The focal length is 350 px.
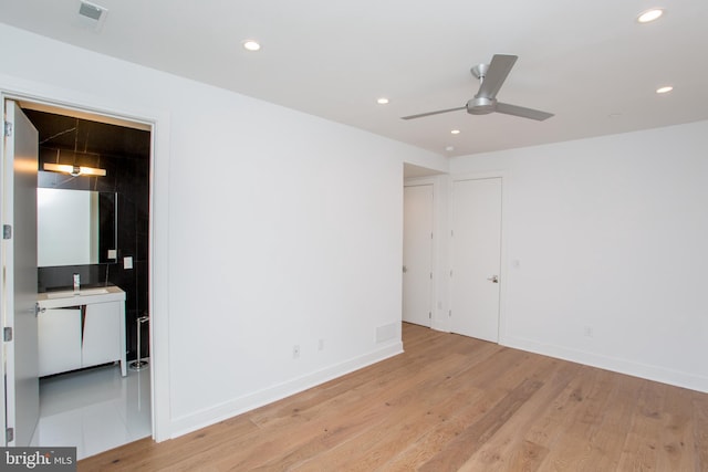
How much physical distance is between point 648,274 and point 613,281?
321 millimetres

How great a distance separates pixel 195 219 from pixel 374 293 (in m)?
2.19

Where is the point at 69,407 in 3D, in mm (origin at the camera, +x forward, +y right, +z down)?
(2916, -2399, 1444)

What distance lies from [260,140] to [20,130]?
1.52 meters

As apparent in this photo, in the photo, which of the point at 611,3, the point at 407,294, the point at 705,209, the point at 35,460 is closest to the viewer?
the point at 611,3

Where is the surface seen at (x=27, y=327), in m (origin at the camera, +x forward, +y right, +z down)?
(2.32, -2.19, 0.61)

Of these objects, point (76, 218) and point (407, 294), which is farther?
point (407, 294)

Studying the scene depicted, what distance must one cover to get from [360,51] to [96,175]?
3367 millimetres

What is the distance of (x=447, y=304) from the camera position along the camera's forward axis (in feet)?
17.3

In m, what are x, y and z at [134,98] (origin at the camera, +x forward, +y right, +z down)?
(2.32, -1.47, -0.92)

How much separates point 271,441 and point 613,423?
2698mm

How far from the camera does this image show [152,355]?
8.04 ft

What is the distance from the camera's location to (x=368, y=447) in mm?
2449

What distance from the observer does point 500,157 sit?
4.76 metres

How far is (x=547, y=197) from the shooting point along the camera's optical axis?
4.38 metres

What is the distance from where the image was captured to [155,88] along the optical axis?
2.41 m

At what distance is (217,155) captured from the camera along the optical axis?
8.92 feet

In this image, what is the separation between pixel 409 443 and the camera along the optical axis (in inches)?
98.0

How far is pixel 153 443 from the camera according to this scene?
2430 mm

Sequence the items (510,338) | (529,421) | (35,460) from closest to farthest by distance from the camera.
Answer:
(35,460)
(529,421)
(510,338)

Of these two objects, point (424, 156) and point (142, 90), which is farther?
point (424, 156)

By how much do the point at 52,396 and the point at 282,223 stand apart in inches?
101

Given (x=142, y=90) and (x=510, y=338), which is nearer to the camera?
(x=142, y=90)
